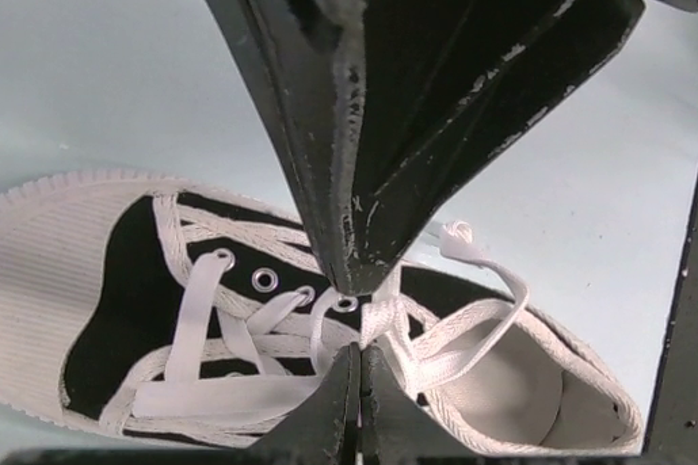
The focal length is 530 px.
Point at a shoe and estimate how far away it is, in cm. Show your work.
Location: (111, 302)
Endpoints: (126, 436), (161, 175)
Apparent size = sqrt((161 - 126)^2 + (436 - 175)^2) = 263 px
Real size ≈ 8.8 cm
Distance from the camera = focal length * real size / apparent size = 530 * 8.8 / 263 = 17.7 cm
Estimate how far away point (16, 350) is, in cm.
16.0
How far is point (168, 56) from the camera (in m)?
0.214
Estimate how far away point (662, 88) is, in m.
0.314
